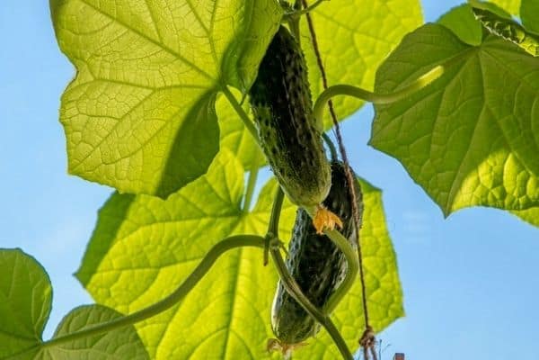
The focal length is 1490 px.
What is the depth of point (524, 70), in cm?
109.8
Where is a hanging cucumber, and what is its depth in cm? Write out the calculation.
Location: (289, 123)
Edge pixels: (275, 35), (307, 206)
Span in pixels = sqrt((307 - 275)**2 + (206 - 35)**2) = 174 px
Actual span ~ 10.8 cm
Distance = focal length * actual span / span in pixels = 1490 * 10.8 / 174 = 92.5 cm
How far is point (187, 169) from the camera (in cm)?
102.2
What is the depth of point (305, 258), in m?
0.98
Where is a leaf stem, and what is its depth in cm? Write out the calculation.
Location: (172, 296)
Edge pixels: (40, 346), (260, 237)
Span in pixels = sqrt((260 - 40)**2 + (346 - 237)**2) = 246 px
Actual span ~ 16.0 cm
Distance = focal length * actual span / span in pixels = 1490 * 16.0 / 246 = 96.9 cm
